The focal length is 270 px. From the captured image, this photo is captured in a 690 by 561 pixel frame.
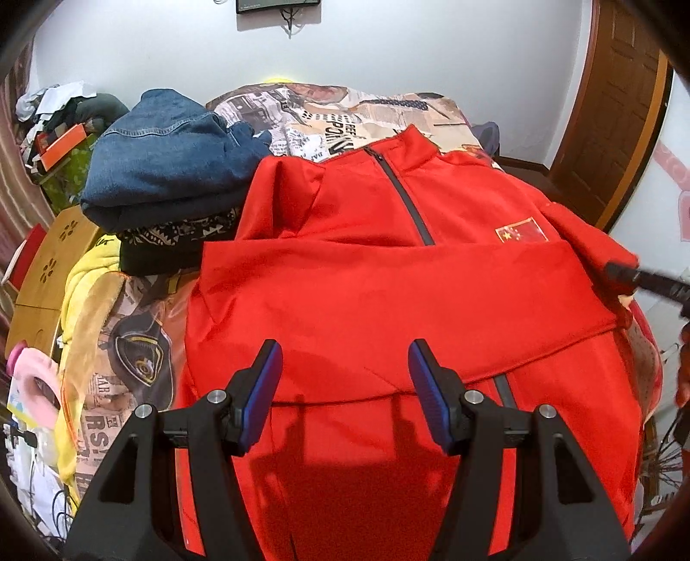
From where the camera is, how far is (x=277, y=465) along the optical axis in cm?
14.9

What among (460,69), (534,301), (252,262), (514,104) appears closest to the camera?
(534,301)

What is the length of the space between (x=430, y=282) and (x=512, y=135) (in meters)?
1.976

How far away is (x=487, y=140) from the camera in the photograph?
1193 millimetres

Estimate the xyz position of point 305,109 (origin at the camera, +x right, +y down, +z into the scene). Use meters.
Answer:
(-0.102, -0.419, 0.556)

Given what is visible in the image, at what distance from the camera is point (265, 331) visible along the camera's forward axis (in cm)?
23.3

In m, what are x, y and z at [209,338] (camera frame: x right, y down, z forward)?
(-0.139, 0.061, 0.237)

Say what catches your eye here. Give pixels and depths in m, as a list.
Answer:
- patterned bedspread (328, 117): 0.560 m

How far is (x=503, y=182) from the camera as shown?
0.927 feet

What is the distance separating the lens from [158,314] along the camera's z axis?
11.24 inches

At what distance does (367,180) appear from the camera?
12.35 inches

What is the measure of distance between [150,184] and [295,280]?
7.38 inches

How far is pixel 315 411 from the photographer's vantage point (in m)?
0.173

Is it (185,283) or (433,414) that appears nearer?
(433,414)

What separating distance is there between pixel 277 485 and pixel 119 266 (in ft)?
1.239

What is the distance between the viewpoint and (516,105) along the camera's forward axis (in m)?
1.259

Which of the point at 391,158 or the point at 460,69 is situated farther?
the point at 460,69

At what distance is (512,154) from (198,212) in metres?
2.169
